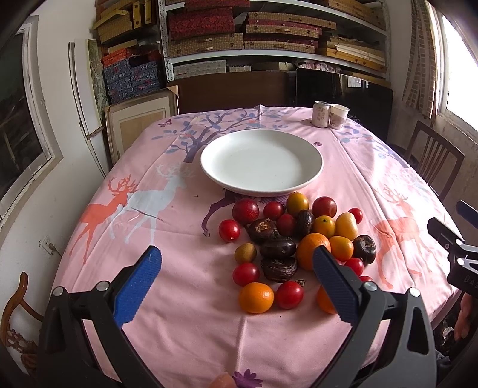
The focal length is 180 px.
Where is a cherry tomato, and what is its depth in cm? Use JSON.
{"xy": [246, 272], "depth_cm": 19.8}
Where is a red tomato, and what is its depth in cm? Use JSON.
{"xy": [289, 294], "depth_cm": 17.1}
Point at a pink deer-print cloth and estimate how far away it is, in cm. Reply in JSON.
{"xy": [190, 330], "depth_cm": 15.8}
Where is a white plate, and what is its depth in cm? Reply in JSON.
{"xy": [251, 162], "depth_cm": 40.6}
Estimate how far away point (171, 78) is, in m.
1.117
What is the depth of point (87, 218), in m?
0.282
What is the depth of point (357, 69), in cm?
103.8
